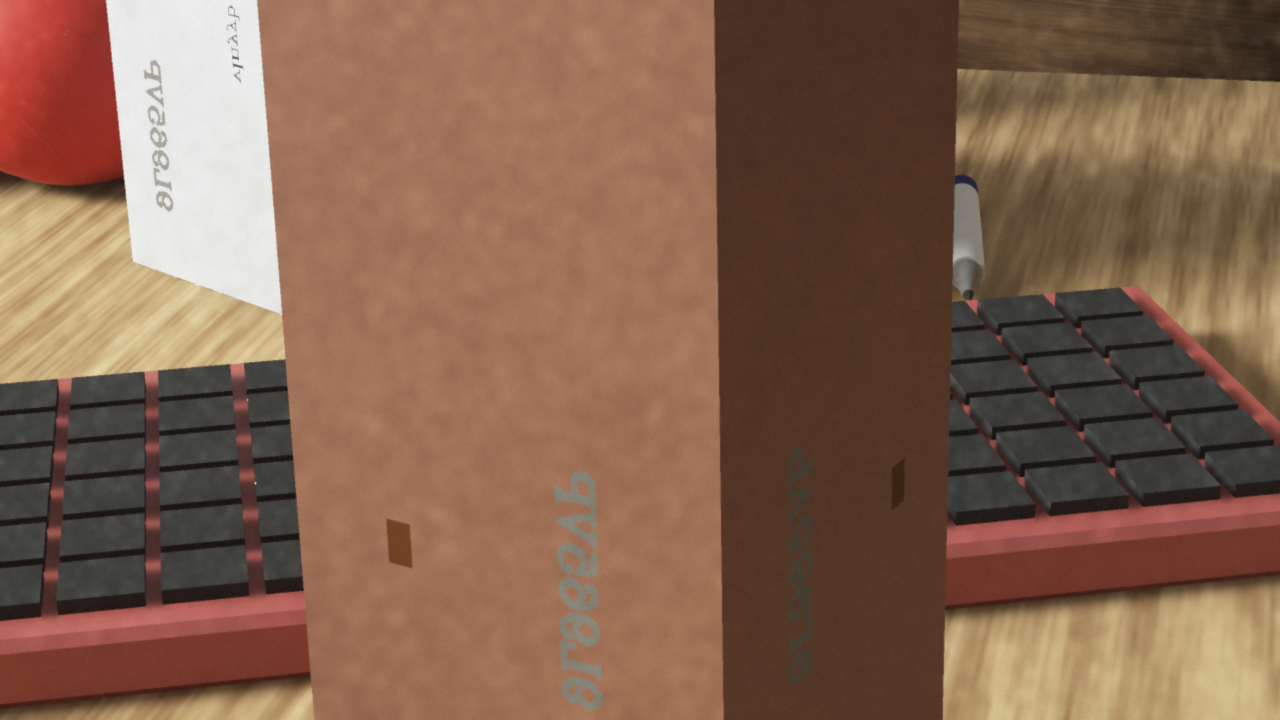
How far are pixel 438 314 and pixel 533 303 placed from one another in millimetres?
16

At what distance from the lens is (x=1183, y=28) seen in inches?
121.50

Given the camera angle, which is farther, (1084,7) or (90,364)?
(1084,7)

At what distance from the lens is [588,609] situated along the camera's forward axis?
1.121ft

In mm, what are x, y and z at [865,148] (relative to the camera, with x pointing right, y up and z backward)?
(30, 28, -342)

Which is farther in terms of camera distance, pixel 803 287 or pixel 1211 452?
pixel 1211 452

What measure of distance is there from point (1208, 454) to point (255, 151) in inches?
9.95

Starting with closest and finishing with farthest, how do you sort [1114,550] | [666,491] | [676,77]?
[676,77] < [666,491] < [1114,550]

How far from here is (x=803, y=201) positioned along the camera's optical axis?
329 mm

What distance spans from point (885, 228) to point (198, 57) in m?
0.34

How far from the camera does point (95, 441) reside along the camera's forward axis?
0.55 meters

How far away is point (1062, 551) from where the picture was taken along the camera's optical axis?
0.50 meters

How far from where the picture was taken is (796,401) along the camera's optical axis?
33.7 cm

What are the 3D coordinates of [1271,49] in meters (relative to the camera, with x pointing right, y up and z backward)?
(0.739, 0.363, -3.044)

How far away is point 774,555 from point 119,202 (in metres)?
0.45

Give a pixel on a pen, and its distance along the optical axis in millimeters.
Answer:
(967, 238), 675 millimeters

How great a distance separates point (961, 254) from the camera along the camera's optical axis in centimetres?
66.4

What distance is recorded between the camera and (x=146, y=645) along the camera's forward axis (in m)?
0.47
